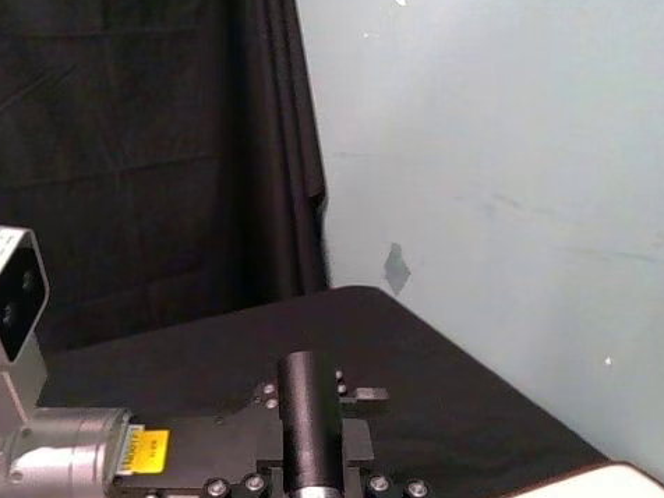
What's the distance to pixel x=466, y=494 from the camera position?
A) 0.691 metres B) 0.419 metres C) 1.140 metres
B)
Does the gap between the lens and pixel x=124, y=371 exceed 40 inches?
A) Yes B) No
B)
